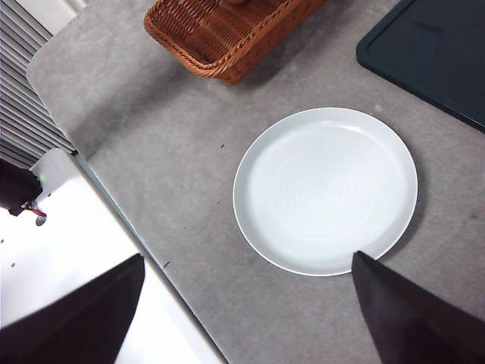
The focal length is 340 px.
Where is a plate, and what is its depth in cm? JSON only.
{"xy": [326, 189], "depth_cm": 36.2}
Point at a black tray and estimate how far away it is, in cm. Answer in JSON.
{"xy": [427, 45], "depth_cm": 38.7}
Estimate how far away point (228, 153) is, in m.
0.428
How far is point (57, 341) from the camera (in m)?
0.076
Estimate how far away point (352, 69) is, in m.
0.413
